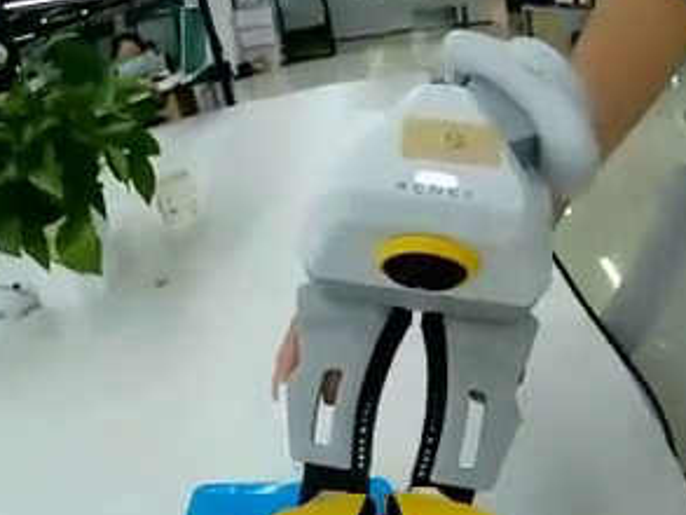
Would you say the spot at (649, 300) sits under 20 cm away from the camera?
no
At what distance from the camera does the spot at (190, 235) appear? (in centimetres)
Seen from the camera, the spot at (190, 235) lies at a depth of 74.1 cm.
Which is nearest the camera out of the spot at (214, 420) and the spot at (455, 272)?
Of the spot at (214, 420) and the spot at (455, 272), nearest the camera position is the spot at (455, 272).
Of the two, the spot at (104, 513) and the spot at (225, 347), which one is farther back?
Measured from the camera, the farther of the spot at (104, 513) and the spot at (225, 347) is the spot at (225, 347).
i need the depth for the spot at (197, 364)
(in centimetres)
The distance from the camera to the spot at (197, 364) is 46.6 cm.
